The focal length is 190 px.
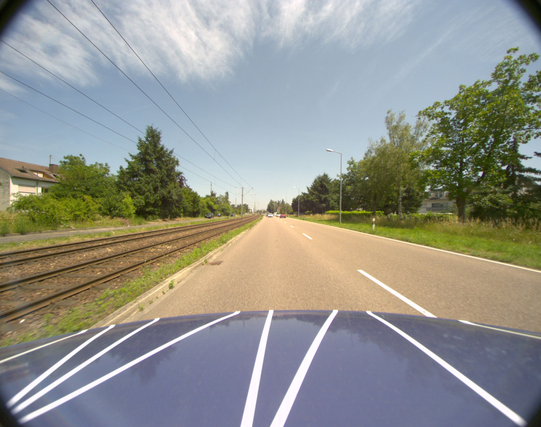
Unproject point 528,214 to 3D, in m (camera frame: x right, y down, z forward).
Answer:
(18.50, -0.07, 13.67)

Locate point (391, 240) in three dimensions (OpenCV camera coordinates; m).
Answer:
(6.86, 1.40, 10.89)

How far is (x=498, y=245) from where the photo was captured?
827 centimetres

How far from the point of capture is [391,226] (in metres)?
17.5

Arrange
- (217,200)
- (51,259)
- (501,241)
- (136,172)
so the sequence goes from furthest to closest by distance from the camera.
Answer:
(217,200)
(136,172)
(501,241)
(51,259)

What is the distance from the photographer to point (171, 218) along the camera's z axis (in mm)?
33163

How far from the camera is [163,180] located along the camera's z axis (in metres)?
29.9

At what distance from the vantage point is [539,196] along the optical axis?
47.6 feet

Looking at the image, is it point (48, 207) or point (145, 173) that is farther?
point (145, 173)

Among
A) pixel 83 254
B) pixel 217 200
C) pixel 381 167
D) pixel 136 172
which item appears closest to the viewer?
pixel 83 254

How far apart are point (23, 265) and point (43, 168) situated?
168 feet

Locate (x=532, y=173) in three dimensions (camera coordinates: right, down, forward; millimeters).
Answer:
(20601, -3343, 14982)

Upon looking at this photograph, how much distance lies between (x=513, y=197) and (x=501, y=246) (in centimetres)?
1363

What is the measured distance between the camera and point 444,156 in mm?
14777

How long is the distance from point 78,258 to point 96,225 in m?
15.1

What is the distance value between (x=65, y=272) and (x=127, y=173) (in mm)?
27559

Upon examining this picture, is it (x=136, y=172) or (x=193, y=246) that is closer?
(x=193, y=246)

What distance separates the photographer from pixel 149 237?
12.5m

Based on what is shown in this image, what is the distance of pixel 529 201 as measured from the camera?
1479 centimetres

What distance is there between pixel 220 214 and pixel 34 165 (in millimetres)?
42368

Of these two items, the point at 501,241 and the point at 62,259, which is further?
the point at 501,241

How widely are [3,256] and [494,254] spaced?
57.5 feet

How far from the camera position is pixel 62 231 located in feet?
48.3
